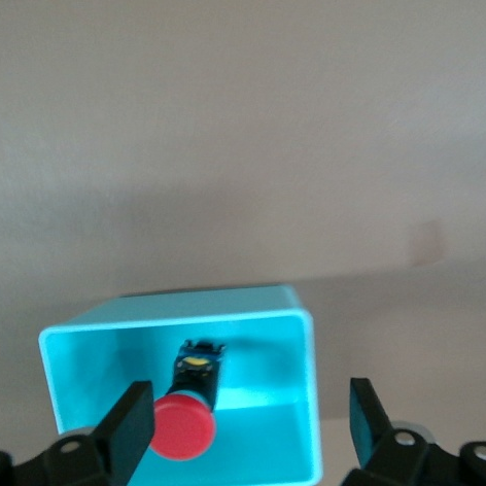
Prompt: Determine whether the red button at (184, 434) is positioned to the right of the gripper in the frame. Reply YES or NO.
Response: NO

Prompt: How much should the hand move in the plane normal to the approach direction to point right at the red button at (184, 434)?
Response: 4.0 centimeters to the left / 4.6 centimeters down

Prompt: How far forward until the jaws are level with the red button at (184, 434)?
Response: Approx. 4.7 centimeters

